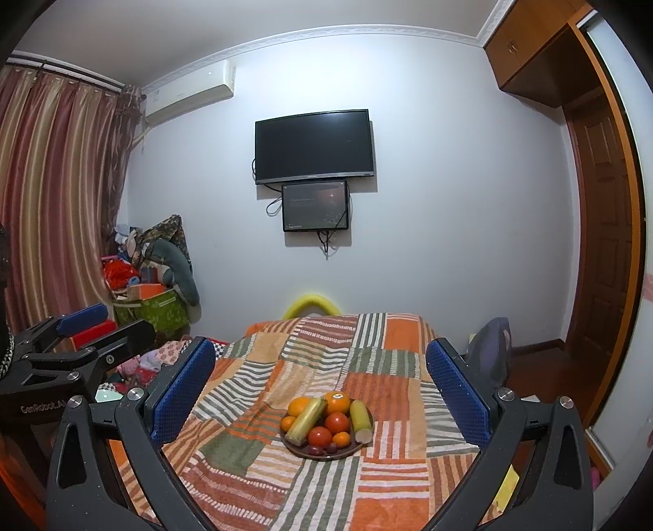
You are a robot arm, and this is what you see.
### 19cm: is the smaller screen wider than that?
Yes.

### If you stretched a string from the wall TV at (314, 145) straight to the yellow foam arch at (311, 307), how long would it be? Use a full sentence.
The segment joining the wall TV and the yellow foam arch has a length of 99cm.

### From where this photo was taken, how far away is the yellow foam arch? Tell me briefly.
The depth of the yellow foam arch is 158cm.

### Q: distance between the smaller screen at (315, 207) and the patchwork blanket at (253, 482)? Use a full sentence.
Measured point to point, the smaller screen and the patchwork blanket are 133cm apart.

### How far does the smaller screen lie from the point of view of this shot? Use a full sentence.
By my estimate, the smaller screen is 142cm from the camera.

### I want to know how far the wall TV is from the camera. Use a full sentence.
The range from the camera to the wall TV is 136cm.

